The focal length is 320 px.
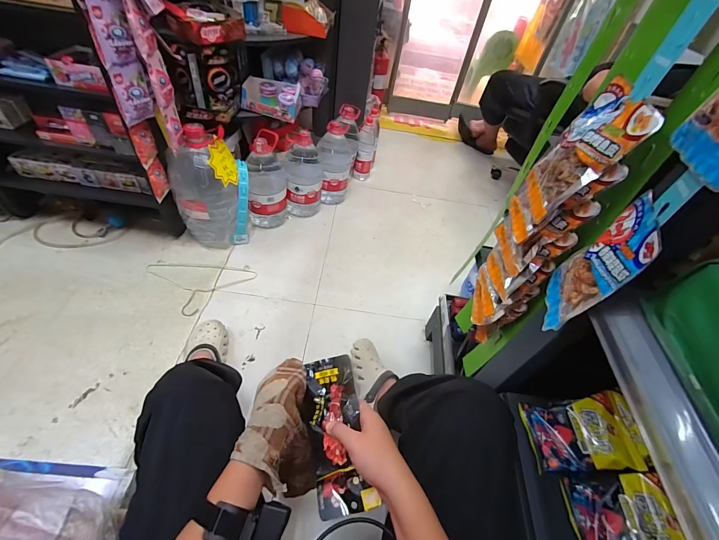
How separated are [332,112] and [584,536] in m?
1.668

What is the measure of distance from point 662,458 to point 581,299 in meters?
0.165

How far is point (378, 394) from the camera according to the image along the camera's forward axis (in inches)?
35.76

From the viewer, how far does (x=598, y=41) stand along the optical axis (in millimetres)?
481

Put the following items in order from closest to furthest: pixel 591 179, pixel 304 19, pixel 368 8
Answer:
pixel 591 179 < pixel 304 19 < pixel 368 8

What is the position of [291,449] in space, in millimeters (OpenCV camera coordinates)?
(-102, 268, 484)

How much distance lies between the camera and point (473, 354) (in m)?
0.761

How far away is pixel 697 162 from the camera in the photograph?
0.885ft

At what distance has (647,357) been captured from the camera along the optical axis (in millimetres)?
313

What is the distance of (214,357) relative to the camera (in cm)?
93.7

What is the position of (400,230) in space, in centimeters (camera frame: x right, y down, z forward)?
(19.4, -18.5, 152.0)

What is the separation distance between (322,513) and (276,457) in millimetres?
88

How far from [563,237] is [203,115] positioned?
117.3 cm

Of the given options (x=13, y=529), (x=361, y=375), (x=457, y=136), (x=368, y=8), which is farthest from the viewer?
(x=457, y=136)

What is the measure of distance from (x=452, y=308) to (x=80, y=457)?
108.3 centimetres

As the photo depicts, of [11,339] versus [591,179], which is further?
[11,339]

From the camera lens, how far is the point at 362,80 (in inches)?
57.58

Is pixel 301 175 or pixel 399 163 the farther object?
pixel 399 163

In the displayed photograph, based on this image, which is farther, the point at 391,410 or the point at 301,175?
the point at 301,175

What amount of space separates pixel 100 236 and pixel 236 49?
0.916 m

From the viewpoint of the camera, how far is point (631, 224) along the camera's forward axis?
0.351 metres

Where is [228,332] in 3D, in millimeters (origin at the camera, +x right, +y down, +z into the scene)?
(-433, 207, 1071)

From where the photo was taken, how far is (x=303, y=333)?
3.647ft
